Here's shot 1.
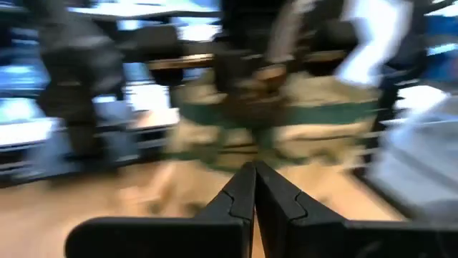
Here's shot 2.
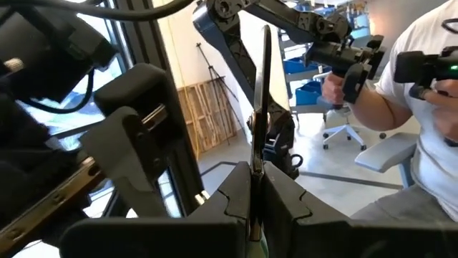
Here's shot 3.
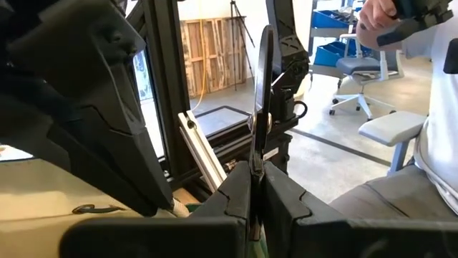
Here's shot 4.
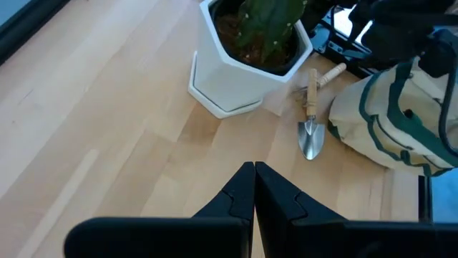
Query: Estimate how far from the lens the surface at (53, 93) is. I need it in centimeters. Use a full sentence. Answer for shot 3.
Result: From the lens, the surface at (53, 93) is about 8.5 centimetres away.
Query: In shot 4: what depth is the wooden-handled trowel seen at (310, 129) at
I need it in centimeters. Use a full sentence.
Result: The wooden-handled trowel seen at (310, 129) lies at roughly 41.2 centimetres from the camera.
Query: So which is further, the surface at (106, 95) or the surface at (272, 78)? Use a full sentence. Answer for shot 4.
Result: Between the surface at (106, 95) and the surface at (272, 78), the object deeper in the scene is the surface at (106, 95).
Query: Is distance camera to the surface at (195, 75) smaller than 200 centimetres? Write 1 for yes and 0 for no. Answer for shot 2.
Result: 0
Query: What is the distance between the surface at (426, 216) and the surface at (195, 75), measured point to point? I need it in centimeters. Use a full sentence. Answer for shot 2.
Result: Between the surface at (426, 216) and the surface at (195, 75), the distance is 327.8 centimetres.
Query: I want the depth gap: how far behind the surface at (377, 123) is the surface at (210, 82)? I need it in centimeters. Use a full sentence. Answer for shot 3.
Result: The depth of the surface at (210, 82) exceeds that of the surface at (377, 123) by 285.2 centimetres.
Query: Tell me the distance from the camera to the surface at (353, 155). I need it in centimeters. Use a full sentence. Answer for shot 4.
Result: Along the camera's viewing axis, the surface at (353, 155) is 43.6 centimetres out.
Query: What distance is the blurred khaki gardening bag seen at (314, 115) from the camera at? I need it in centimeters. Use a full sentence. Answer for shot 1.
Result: The camera is separated from the blurred khaki gardening bag seen at (314, 115) by 20.7 centimetres.
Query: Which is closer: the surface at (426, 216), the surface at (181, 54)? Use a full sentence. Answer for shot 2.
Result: Weighing the surface at (426, 216) against the surface at (181, 54) for camera distance, the nearer is the surface at (426, 216).
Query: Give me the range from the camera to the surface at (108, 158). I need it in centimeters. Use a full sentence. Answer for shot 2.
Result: Measured from the camera, the surface at (108, 158) is 11.2 centimetres away.
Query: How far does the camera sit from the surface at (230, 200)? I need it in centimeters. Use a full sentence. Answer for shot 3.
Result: The camera is separated from the surface at (230, 200) by 6.8 centimetres.
